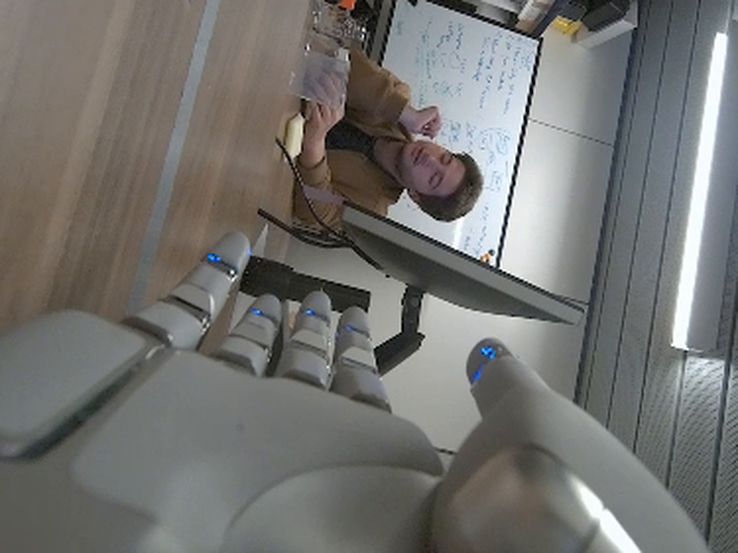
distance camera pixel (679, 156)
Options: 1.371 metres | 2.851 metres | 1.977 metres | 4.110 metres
1.977 metres
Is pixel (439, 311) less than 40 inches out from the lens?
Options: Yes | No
No
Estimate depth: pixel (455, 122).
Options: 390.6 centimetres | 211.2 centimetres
211.2 centimetres
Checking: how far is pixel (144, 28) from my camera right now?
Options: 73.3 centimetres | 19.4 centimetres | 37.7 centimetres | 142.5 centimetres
19.4 centimetres
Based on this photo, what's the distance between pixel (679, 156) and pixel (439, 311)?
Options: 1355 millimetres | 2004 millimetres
1355 millimetres
